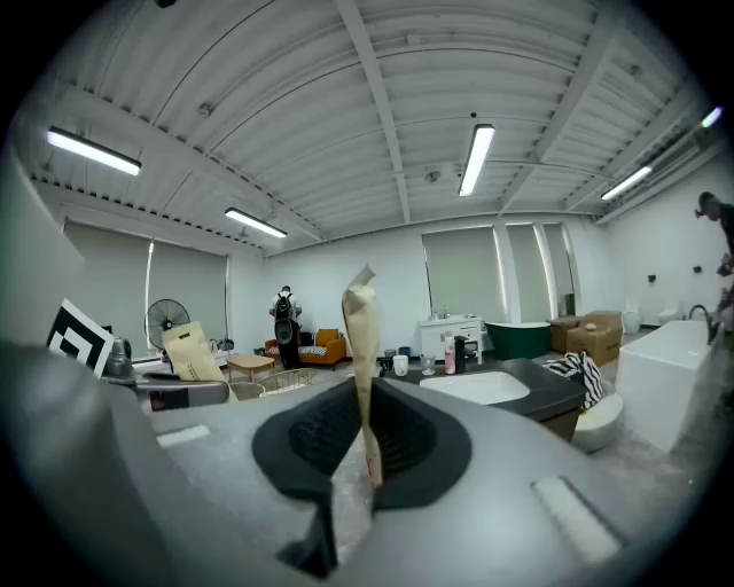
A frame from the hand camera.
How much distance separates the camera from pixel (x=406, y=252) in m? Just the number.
3.44

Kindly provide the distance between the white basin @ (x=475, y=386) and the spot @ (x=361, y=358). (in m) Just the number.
0.85

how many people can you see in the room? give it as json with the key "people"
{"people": 2}

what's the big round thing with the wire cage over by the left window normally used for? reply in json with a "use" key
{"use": "blowing air around to cool the room"}

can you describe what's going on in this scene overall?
a gripper is holding a thin tan paper-wrapped item upright in a big white room with a ribbed ceiling and strip lights. there's a dark counter with a sink and some cups and bottles, plus bathtubs, an orange sofa and cardboard boxes further back. a person with a backpack stands near the sofa and another is at the right edge.

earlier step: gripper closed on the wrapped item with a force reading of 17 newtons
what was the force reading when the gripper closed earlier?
the force reading was 17 newtons.

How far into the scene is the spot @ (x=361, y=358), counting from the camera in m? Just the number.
0.10

